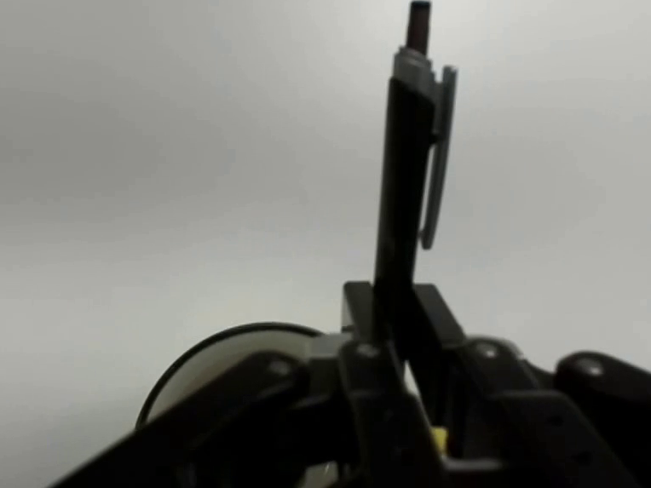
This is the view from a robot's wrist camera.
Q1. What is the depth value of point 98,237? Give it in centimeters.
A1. 30.4 cm

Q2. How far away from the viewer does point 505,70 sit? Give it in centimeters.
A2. 37.9 cm

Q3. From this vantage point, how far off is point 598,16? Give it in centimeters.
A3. 40.2 cm

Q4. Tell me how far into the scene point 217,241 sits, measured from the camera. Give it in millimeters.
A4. 317 mm

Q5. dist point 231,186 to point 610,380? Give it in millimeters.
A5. 237 mm

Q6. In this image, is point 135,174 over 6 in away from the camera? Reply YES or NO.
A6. YES

